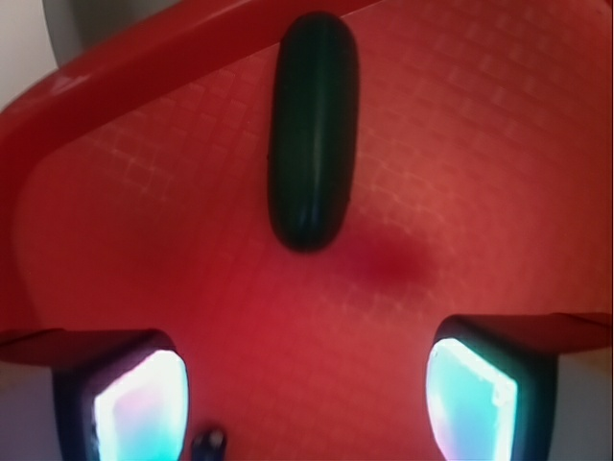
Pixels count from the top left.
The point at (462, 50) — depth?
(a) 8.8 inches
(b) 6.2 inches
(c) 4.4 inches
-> c
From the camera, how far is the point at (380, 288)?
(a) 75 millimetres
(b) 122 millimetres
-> b
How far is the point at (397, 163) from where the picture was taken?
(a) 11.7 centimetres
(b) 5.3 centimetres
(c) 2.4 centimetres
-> a
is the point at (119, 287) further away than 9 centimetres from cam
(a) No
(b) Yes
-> b
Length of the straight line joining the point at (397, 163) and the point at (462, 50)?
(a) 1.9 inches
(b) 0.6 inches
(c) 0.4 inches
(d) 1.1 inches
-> a
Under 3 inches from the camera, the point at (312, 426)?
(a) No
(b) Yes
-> a
